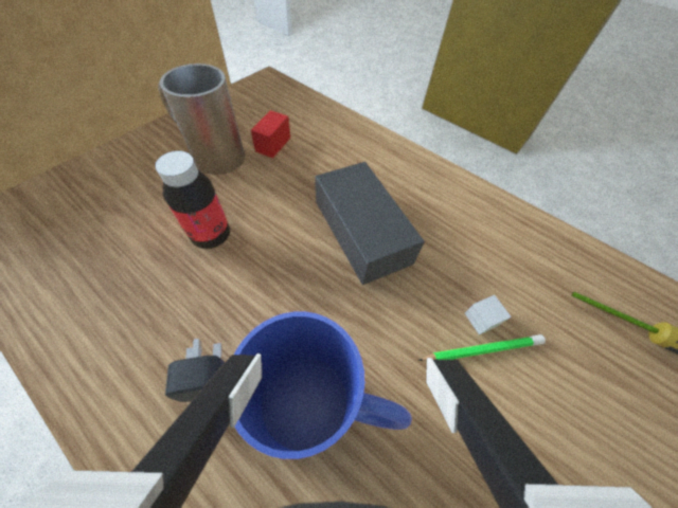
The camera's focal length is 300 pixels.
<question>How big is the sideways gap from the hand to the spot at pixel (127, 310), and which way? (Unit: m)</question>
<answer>Should be 0.206 m to the left.</answer>
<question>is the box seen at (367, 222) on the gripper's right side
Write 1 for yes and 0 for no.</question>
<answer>1</answer>
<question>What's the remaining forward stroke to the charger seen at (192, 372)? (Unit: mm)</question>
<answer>About 84 mm.</answer>
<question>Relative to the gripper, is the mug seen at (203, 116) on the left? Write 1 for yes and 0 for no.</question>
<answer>1</answer>
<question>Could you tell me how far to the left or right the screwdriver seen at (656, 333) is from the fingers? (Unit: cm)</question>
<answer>Maybe 29.6 cm to the right.</answer>
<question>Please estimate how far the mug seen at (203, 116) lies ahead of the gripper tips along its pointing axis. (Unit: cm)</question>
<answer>About 20.9 cm, forward only.</answer>
